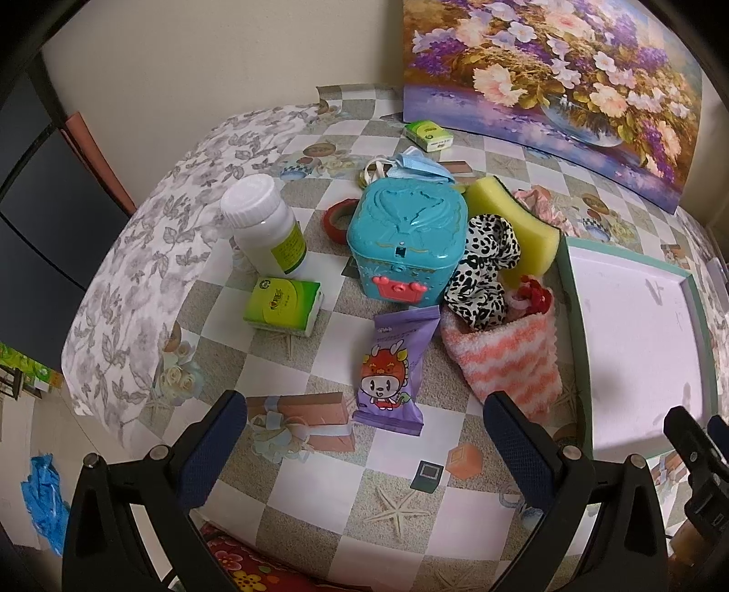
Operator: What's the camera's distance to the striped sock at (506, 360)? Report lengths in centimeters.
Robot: Estimated at 16.9 centimeters.
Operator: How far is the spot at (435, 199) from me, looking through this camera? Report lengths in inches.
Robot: It's about 7.3 inches away.
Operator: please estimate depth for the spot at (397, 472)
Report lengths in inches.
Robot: It's 7.4 inches away.
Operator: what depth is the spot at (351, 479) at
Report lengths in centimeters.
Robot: Estimated at 19.0 centimeters.
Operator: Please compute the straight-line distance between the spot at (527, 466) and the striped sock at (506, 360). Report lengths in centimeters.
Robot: Looks like 11.3 centimeters.
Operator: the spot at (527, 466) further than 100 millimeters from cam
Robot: No.
